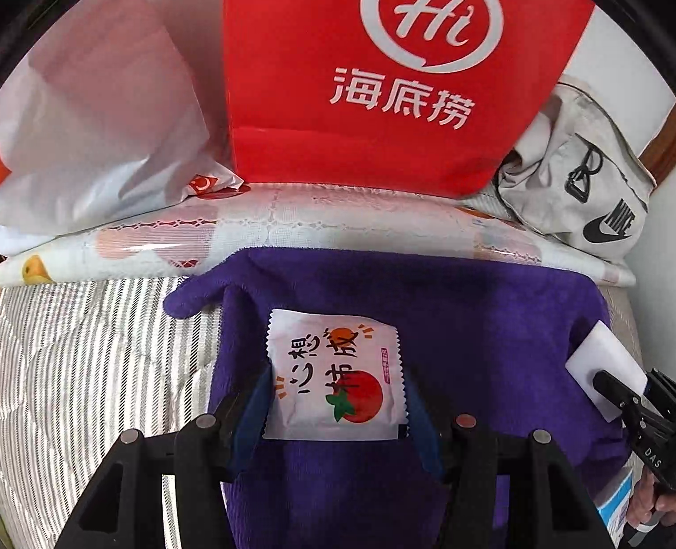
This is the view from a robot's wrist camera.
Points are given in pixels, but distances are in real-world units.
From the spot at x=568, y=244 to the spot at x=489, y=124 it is 173 mm.
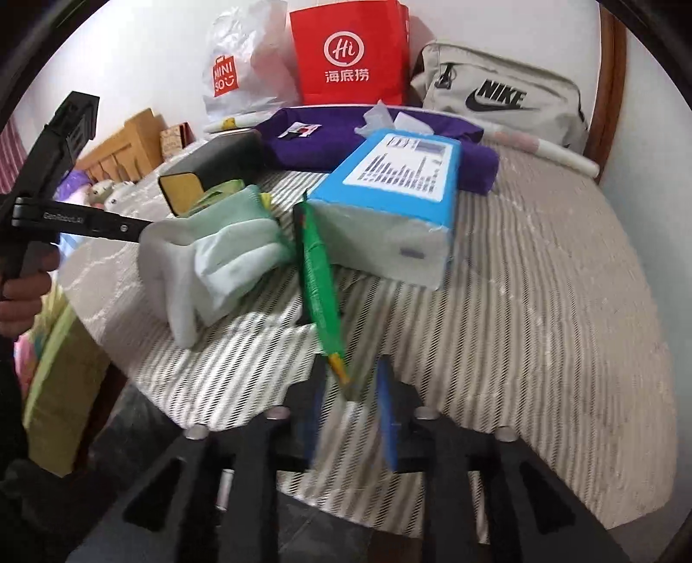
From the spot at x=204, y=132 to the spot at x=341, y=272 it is 641 mm.
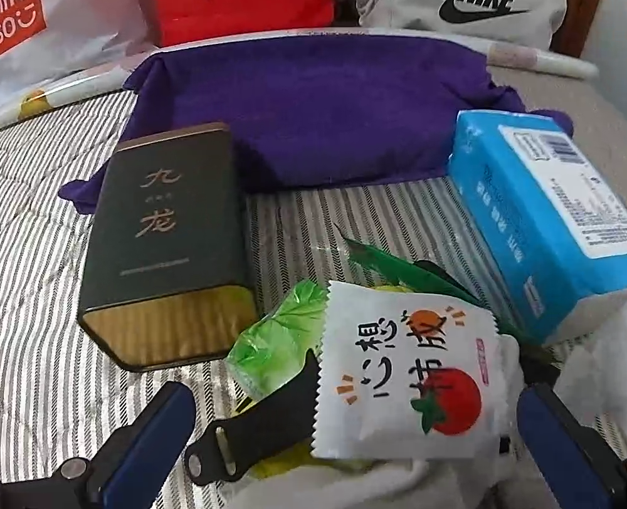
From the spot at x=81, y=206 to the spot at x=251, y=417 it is 216 mm.
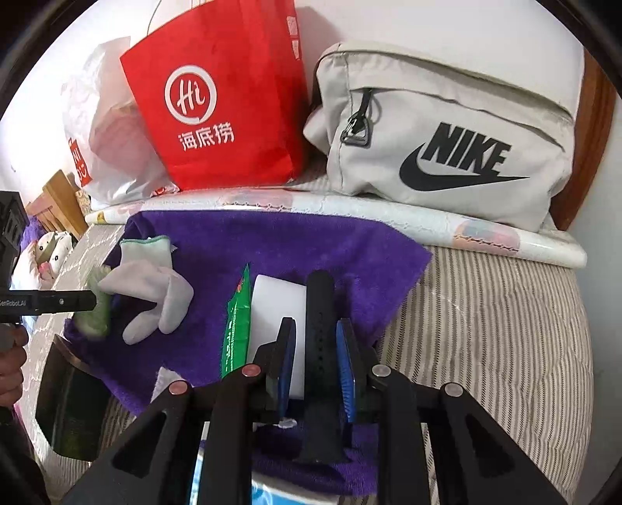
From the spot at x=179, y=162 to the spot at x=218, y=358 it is 300 mm.
